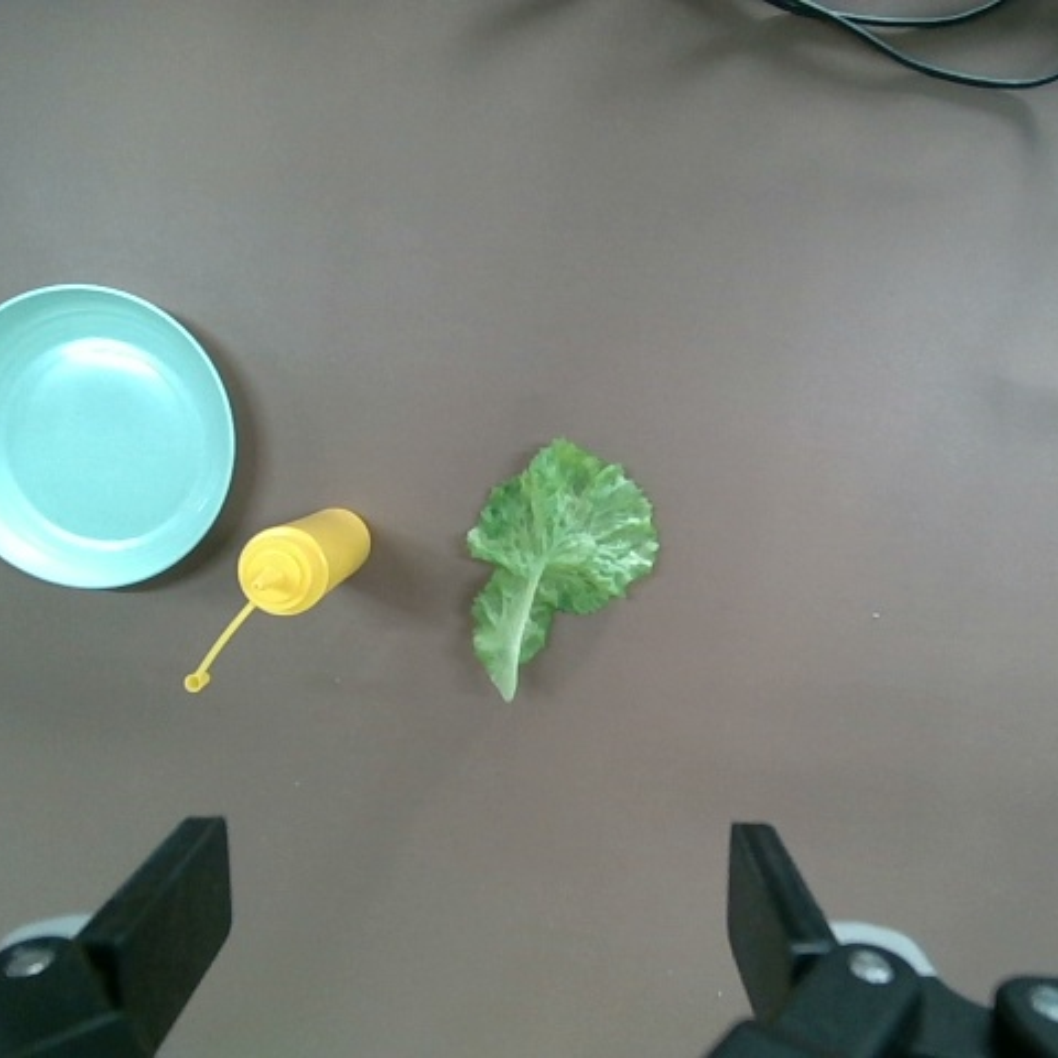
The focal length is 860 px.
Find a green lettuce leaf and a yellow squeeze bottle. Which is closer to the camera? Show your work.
Green lettuce leaf: pixel (558, 541), depth ≈ 57.1 cm
Yellow squeeze bottle: pixel (298, 558), depth ≈ 44.5 cm
Comparison: 44.5 < 57.1
Closer: yellow squeeze bottle
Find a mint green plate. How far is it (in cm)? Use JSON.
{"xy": [84, 433], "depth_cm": 57.7}
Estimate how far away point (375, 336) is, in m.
0.58
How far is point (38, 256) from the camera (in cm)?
57.0
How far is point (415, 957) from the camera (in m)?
0.63
